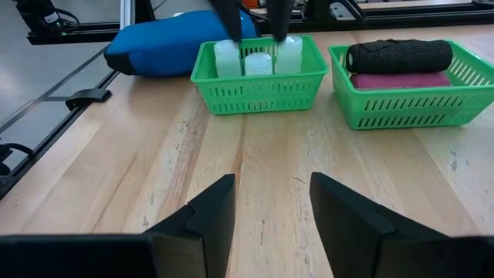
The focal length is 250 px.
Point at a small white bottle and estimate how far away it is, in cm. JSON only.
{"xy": [258, 60], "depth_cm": 28.5}
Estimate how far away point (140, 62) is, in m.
0.353
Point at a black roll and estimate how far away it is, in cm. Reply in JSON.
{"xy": [391, 56], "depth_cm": 27.2}
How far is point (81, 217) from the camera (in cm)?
21.8
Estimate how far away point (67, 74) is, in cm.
226.3
